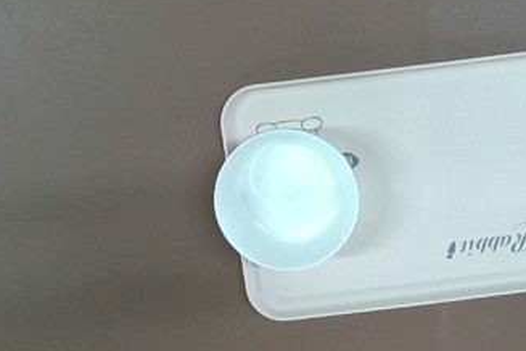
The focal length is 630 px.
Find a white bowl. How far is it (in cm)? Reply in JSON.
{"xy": [285, 184], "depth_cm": 55.3}
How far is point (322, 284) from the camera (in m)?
0.585
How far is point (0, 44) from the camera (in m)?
0.549
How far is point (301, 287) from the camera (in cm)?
58.6
